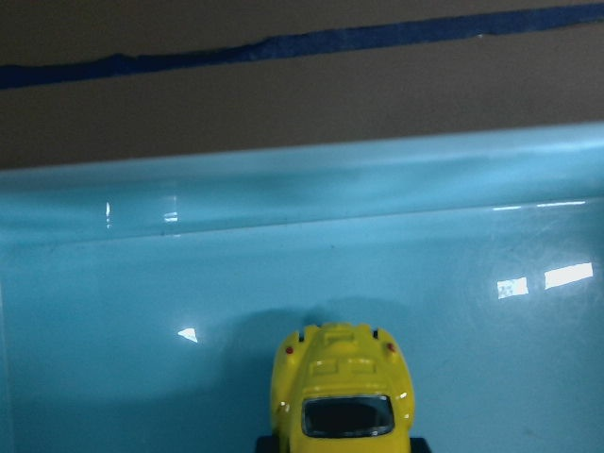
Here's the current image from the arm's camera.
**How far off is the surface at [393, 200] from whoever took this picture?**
~7.2 in

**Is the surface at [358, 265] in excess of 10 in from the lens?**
No

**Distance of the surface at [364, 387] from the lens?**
~5.0 in

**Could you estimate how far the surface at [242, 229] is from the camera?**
~7.3 in

